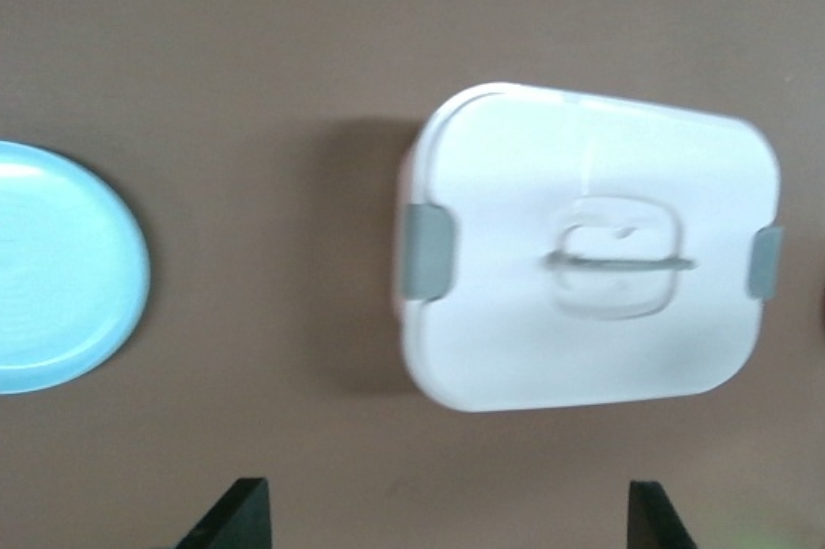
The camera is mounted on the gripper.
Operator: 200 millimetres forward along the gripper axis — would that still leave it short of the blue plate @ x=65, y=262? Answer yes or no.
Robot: Yes.
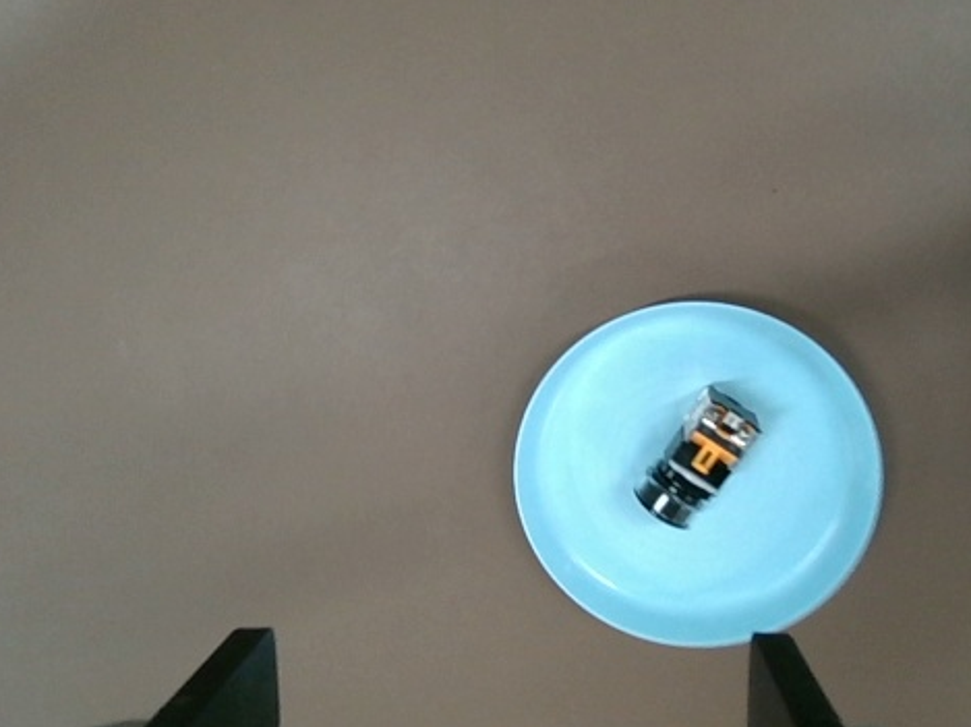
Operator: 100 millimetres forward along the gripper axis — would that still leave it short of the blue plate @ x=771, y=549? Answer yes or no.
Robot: Yes.
